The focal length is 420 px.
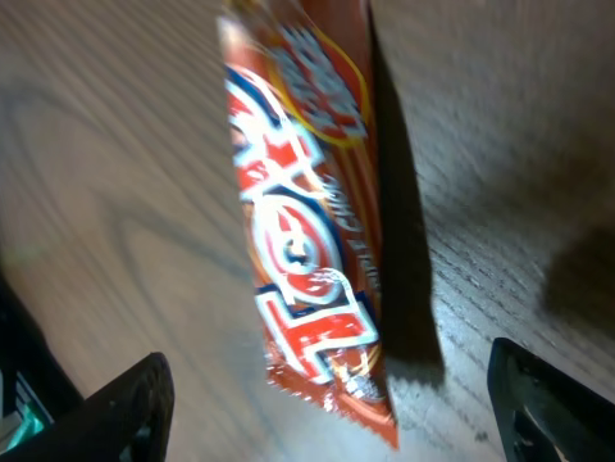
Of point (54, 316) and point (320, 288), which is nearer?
point (320, 288)

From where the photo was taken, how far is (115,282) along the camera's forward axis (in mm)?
227

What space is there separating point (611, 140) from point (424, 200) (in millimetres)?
44

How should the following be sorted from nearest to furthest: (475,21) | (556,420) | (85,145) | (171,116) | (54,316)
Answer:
(556,420) < (475,21) < (171,116) < (85,145) < (54,316)

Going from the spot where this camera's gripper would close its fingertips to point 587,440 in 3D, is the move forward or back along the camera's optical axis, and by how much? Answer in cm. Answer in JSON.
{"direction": "back", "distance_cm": 3.6}

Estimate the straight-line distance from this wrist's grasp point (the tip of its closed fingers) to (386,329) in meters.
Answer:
0.044

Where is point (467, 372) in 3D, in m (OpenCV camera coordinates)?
(0.047, 0.041, 0.119)

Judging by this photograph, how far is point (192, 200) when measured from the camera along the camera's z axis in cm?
17.2

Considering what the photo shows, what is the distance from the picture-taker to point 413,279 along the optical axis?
12.2 centimetres

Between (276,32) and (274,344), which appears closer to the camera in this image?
(276,32)

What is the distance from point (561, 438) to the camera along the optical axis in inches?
2.61

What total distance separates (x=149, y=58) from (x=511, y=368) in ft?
0.541

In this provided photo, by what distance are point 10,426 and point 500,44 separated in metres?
0.412

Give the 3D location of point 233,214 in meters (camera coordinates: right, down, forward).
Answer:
(-0.028, -0.006, 0.160)

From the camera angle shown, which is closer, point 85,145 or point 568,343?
point 568,343

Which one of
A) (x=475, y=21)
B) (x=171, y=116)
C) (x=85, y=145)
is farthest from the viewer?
(x=85, y=145)

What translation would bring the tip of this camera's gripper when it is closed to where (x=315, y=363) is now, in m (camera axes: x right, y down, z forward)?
(0.000, 0.003, 0.024)

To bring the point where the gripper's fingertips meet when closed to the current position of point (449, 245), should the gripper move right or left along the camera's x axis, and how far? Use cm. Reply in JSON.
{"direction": "right", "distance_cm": 3.6}

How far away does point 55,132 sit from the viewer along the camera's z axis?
0.225 meters

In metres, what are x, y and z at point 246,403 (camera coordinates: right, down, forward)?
(-0.027, 0.076, 0.185)

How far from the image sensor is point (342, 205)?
0.105m

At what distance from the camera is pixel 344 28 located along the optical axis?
106mm

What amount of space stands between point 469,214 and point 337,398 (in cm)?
6.4

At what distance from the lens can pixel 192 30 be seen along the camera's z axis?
14.9 centimetres

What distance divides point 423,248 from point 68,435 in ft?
0.301

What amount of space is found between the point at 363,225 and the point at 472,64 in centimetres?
4.7

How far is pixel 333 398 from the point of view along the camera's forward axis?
12.1 cm
